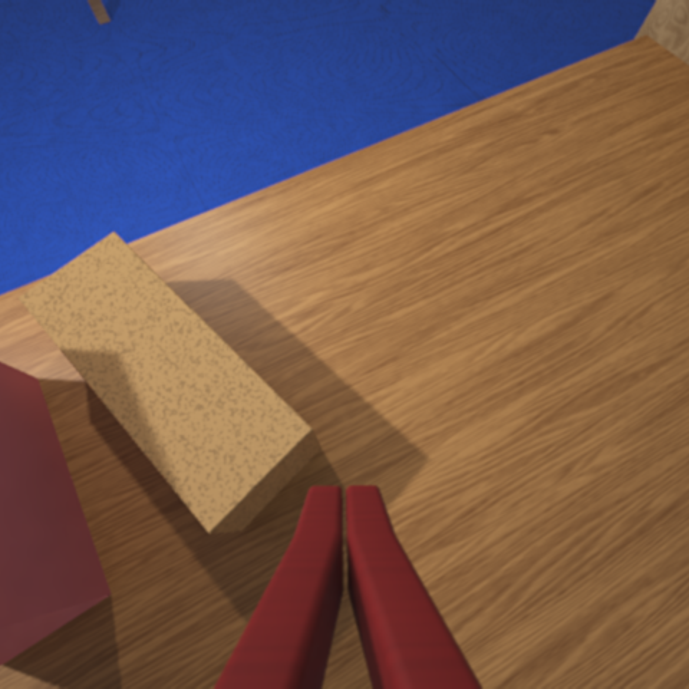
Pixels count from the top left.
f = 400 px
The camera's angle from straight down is 24 degrees.
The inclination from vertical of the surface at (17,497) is 0 degrees.
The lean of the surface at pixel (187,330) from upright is 90 degrees.
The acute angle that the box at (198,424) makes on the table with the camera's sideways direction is 44 degrees.
